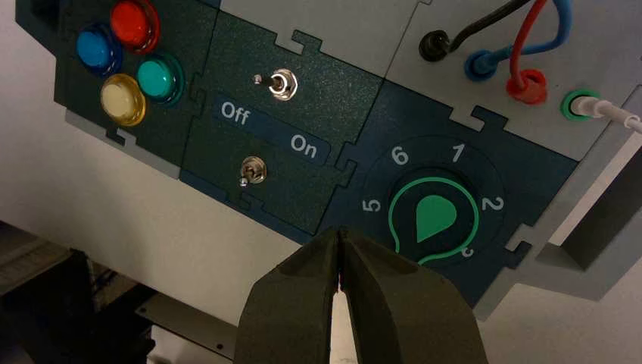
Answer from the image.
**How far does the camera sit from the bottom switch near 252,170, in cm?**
19.5

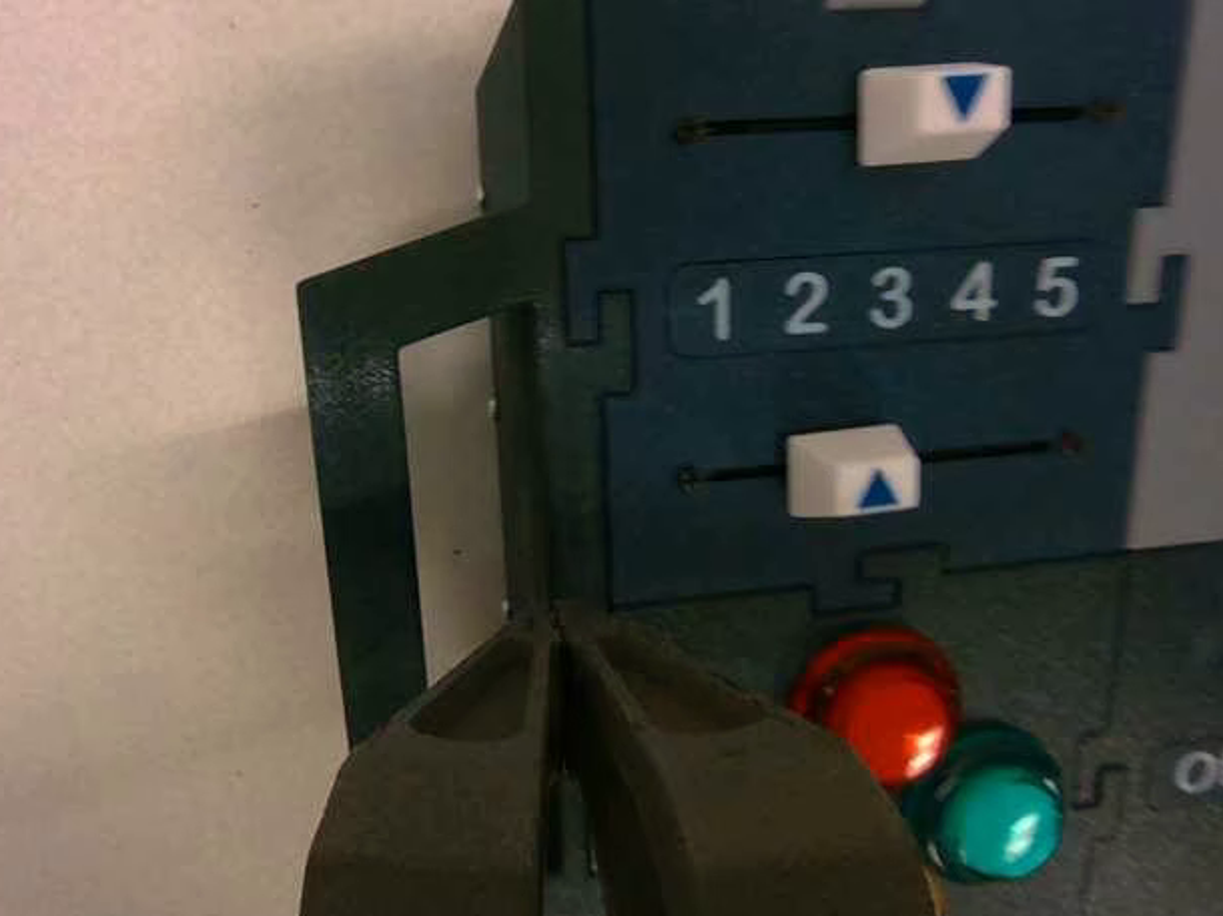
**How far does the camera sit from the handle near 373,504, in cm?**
14.4

